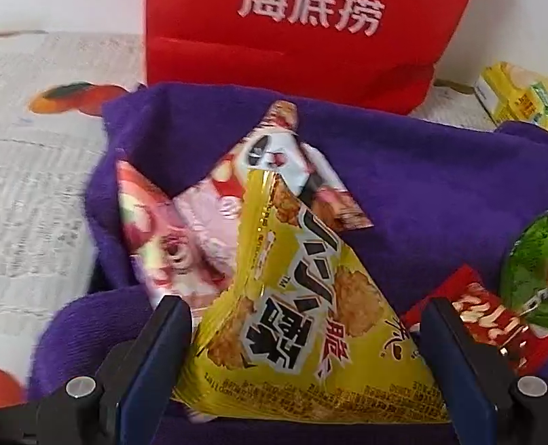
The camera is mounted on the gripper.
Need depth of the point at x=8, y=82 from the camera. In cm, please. Maybe 28.4 cm.
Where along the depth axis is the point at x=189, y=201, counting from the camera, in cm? It's 19.6 cm away.
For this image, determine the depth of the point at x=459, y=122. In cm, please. Roughly 36.1 cm from the viewpoint.
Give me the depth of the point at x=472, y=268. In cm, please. I'd estimate 20.9 cm.
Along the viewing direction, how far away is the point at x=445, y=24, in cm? Close to 25.5 cm.
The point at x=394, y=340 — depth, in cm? Close to 9.9 cm.
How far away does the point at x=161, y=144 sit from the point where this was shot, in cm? The depth is 22.9 cm.
